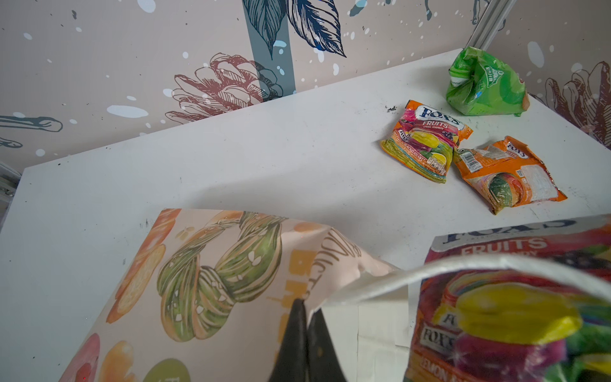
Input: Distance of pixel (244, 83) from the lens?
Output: 19.4 in from the camera.
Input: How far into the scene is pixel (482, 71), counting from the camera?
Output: Estimated at 16.2 in.
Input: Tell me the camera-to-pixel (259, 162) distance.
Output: Maybe 16.9 in.
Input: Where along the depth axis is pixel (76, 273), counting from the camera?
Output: Estimated at 12.8 in.
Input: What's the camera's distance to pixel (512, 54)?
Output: Approximately 22.9 in.
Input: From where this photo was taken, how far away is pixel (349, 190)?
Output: 15.4 in or so.
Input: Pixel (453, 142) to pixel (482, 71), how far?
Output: Estimated: 5.7 in.
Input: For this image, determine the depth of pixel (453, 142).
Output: I'd say 15.8 in.
